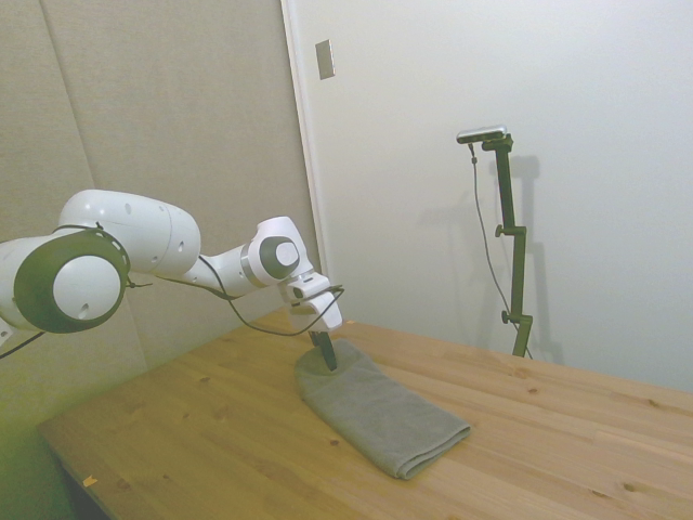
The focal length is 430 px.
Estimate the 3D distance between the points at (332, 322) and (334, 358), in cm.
12.9
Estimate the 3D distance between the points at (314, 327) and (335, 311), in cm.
7.6
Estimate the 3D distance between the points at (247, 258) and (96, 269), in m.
0.351
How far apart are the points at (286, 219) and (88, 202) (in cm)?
41.1
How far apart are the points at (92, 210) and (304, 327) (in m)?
0.516
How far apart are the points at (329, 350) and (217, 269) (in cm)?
29.4
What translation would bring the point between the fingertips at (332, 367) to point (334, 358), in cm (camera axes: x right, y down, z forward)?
0.3, -2.3, -0.8
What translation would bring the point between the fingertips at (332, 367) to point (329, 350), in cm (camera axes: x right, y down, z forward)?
-0.7, -4.1, -1.5
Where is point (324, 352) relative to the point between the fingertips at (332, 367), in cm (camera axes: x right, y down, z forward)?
-1.8, -3.7, -1.9
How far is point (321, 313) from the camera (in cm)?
83.2
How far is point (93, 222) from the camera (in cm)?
51.6
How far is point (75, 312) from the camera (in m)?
0.439
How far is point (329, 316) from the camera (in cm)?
83.7
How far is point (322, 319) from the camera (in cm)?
83.6
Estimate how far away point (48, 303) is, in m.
0.422
